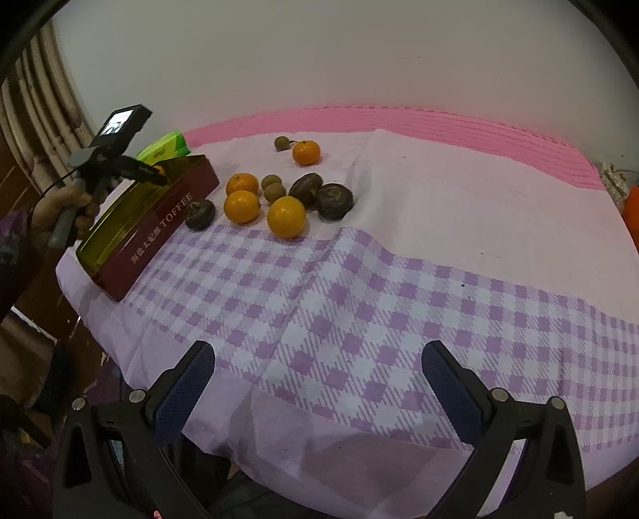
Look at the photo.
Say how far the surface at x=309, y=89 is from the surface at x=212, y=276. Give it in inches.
18.9 inches
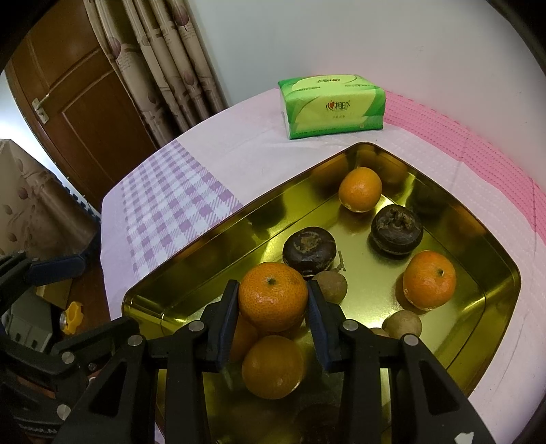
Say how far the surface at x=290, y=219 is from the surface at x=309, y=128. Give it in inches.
5.6 inches
